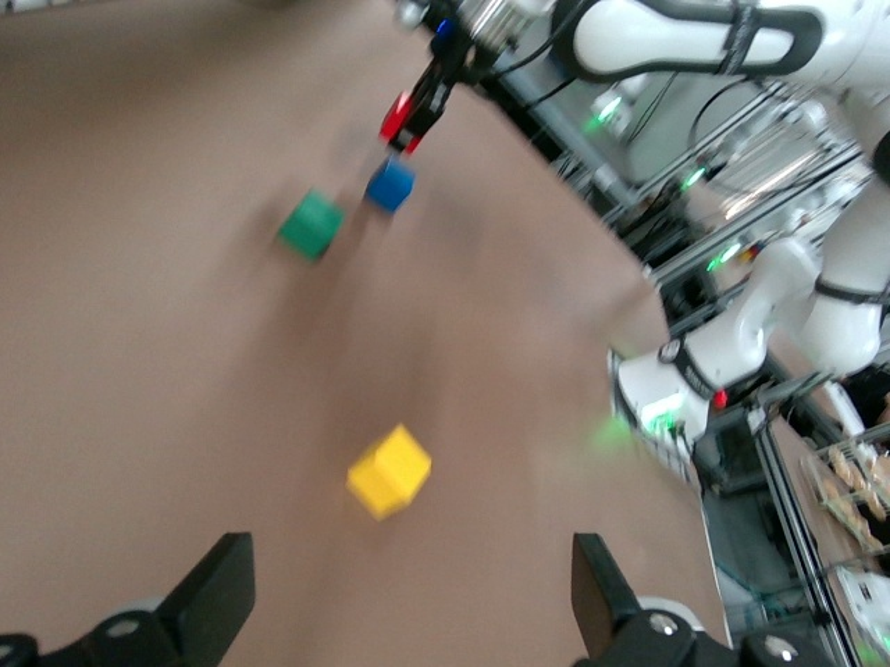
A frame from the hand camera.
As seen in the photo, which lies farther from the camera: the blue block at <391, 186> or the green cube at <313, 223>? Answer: the blue block
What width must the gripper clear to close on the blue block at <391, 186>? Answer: 0.056 m
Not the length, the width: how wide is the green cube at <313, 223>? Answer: 0.051 m
